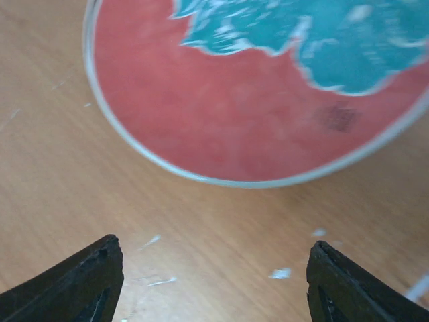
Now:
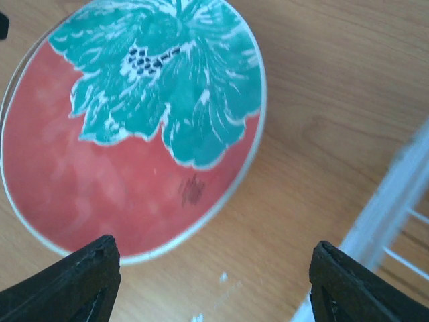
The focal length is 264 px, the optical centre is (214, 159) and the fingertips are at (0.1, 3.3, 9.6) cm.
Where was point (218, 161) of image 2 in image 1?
[378, 88]
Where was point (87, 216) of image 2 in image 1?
[190, 129]
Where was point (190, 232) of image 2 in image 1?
[333, 167]
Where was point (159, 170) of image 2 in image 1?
[289, 91]
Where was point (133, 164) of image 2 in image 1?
[253, 81]
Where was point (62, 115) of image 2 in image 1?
[163, 15]
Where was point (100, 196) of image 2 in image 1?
[207, 111]
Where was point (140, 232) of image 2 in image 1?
[261, 157]
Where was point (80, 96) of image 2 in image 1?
out of view
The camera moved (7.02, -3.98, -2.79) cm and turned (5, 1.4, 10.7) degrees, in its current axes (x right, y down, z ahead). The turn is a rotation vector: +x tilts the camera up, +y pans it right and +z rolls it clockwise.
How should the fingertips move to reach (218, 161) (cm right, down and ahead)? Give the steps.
Same point in image 1: (378, 88)
Lens distortion: small
With the camera's turn undone = (378, 88) rotated by (-5, -1.4, -10.7) degrees = (352, 86)
Parallax in x = 352 − 218 = 134 px
Pixels from centre = 352 − 214 = 138 px
Depth = (focal length × move right − pixels from centre × move ahead) ÷ parallax = (264 × 7.02 − 138 × (-2.79)) ÷ 134 = (1853.28 − (-385.02)) ÷ 134 = 2238.3 ÷ 134 = 16.7 cm
Right of the camera = (x − centre x) × depth ÷ focal length = (218 − 214) × 16.7 ÷ 264 = 0.3 cm
Down from the camera = (y − centre y) × depth ÷ focal length = (161 − 159) × 16.7 ÷ 264 = 0.1 cm
Offset = (right, down, depth) − fingertips = (0.3, 0.1, 16.7) − (0.1, 3.3, 9.6) = (0.2, -3.2, 7.1) cm
Between the fingers? no
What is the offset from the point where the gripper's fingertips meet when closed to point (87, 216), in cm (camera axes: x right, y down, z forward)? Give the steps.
Same point in image 1: (190, 129)
Lens distortion: small
With the camera's turn undone = (190, 129) rotated by (-5, -1.4, -10.7) degrees = (181, 158)
Parallax in x = 181 − 87 = 94 px
Pixels from centre = 181 − 214 = -33 px
Depth = (focal length × move right − pixels from centre × move ahead) ÷ parallax = (264 × 7.02 − (-33) × (-2.79)) ÷ 94 = (1853.28 − 92.07) ÷ 94 = 1761.21 ÷ 94 = 18.7 cm
Right of the camera = (x − centre x) × depth ÷ focal length = (87 − 214) × 18.7 ÷ 264 = -9.0 cm
Down from the camera = (y − centre y) × depth ÷ focal length = (216 − 159) × 18.7 ÷ 264 = 4.0 cm
Offset = (right, down, depth) − fingertips = (-9.0, 4.0, 18.7) − (0.1, 3.3, 9.6) = (-9.1, 0.7, 9.1) cm
Between the fingers? no
